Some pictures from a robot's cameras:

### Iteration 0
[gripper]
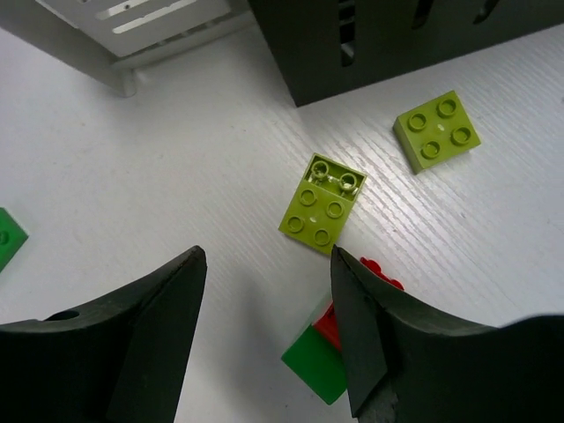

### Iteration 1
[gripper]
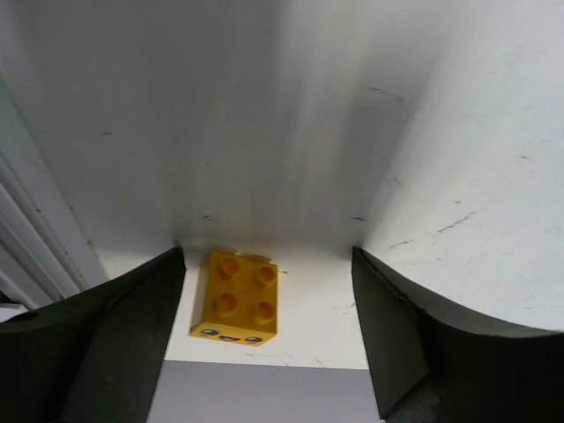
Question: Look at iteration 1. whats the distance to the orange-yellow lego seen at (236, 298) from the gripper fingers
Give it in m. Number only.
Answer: 0.024

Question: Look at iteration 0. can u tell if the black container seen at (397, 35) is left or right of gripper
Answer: right

